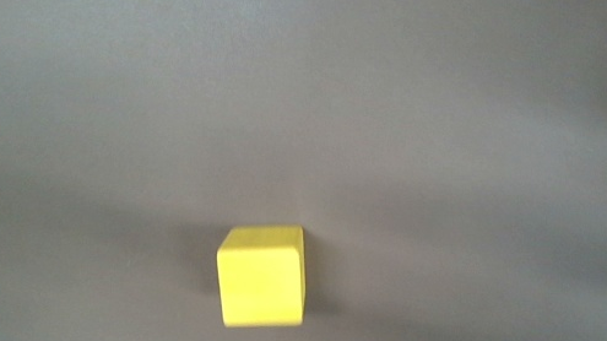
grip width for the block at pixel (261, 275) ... 51 millimetres.
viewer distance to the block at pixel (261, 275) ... 282 millimetres.
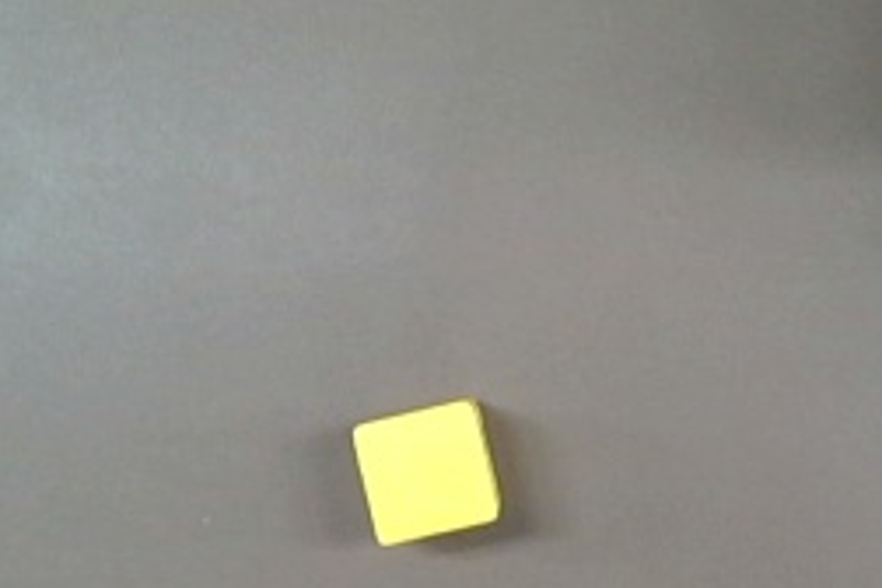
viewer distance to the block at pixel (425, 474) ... 539 millimetres.
